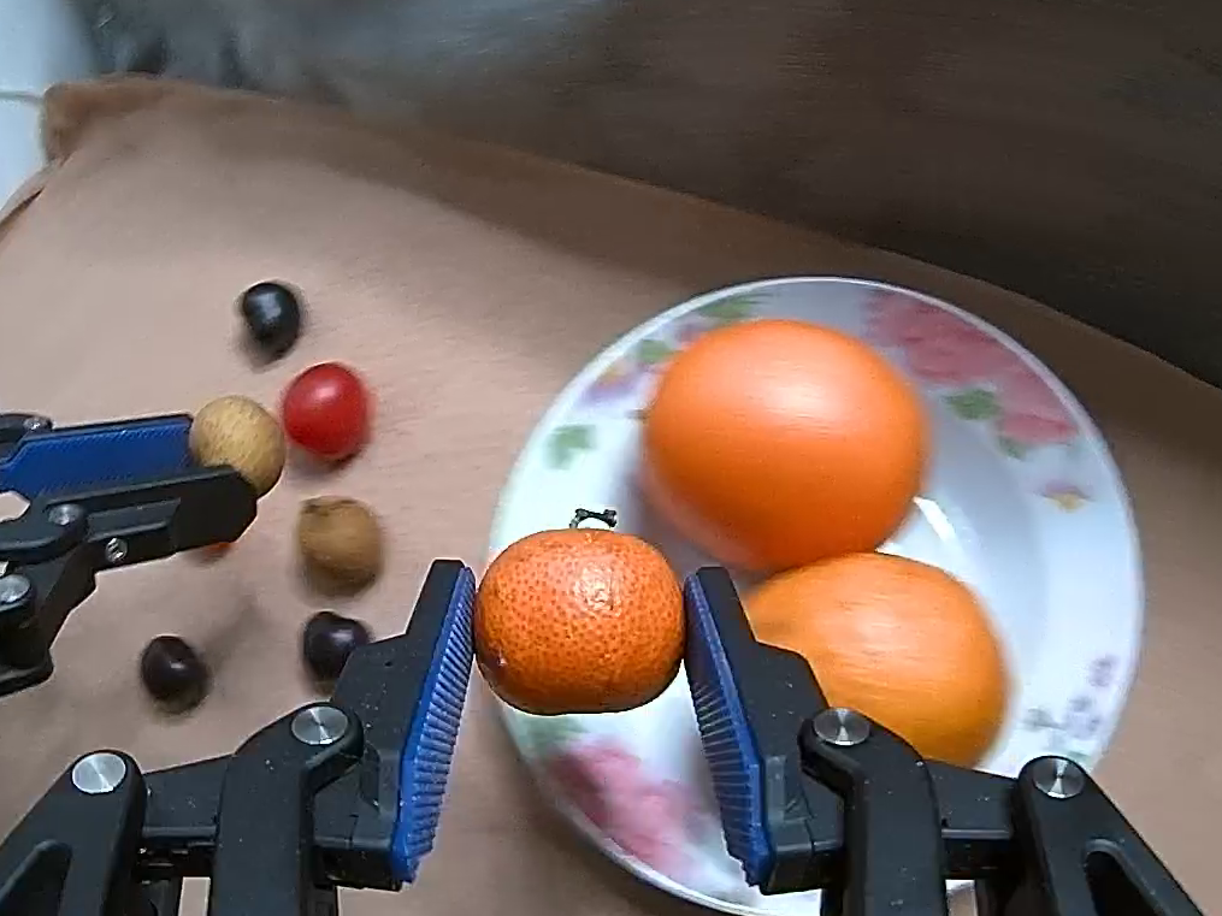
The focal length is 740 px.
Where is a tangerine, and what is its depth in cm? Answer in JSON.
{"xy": [576, 613], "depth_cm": 10.9}
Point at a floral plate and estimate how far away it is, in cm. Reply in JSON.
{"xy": [1023, 503], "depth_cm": 18.5}
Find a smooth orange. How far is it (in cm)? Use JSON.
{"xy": [897, 639], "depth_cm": 12.8}
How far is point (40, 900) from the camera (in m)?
0.047
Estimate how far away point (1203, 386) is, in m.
0.189
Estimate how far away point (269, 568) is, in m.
0.239
